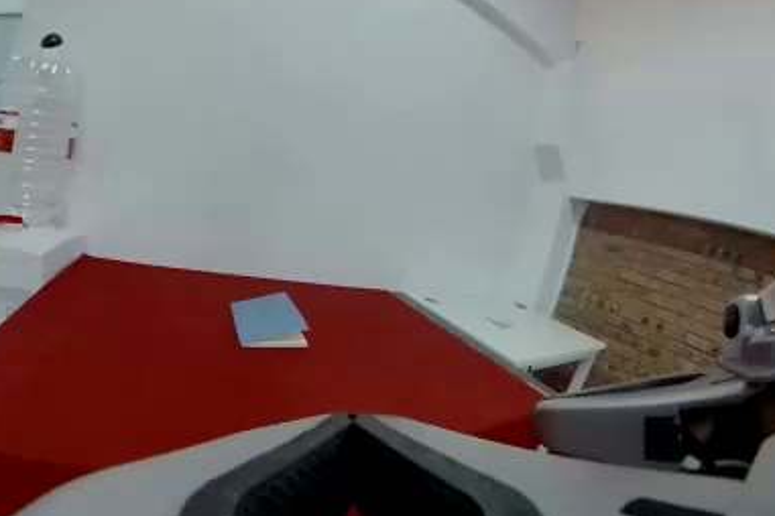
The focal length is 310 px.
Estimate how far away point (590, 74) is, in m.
1.335
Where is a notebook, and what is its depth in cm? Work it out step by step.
Location: (271, 321)
Opposite edges: (234, 326), (303, 319)
Apparent size = √((303 - 234)² + (326 - 319)²) = 69 px
True size ≈ 16.1 cm
Depth = focal length × true size / apparent size = 310 × 16.1 / 69 = 72.3 cm
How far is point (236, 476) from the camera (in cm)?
6.1
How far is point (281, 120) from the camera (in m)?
0.985
